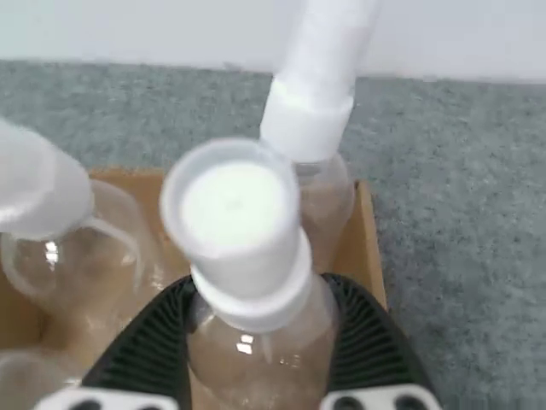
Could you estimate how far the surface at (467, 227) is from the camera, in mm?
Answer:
It's about 225 mm away.
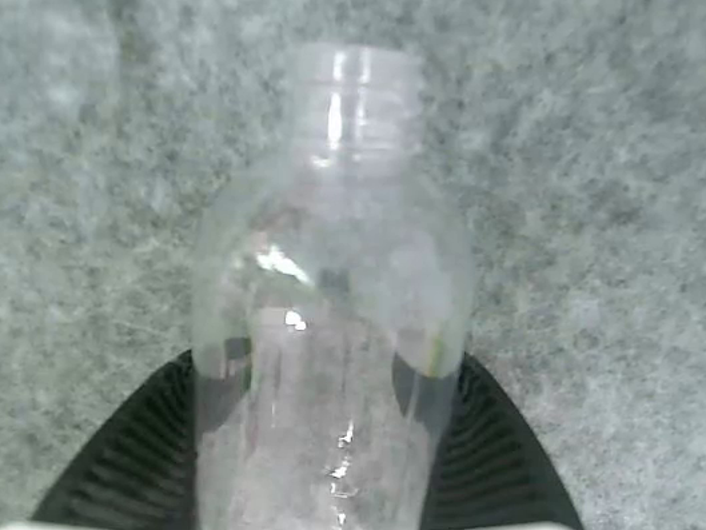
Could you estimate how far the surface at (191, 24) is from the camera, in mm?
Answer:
It's about 101 mm away.
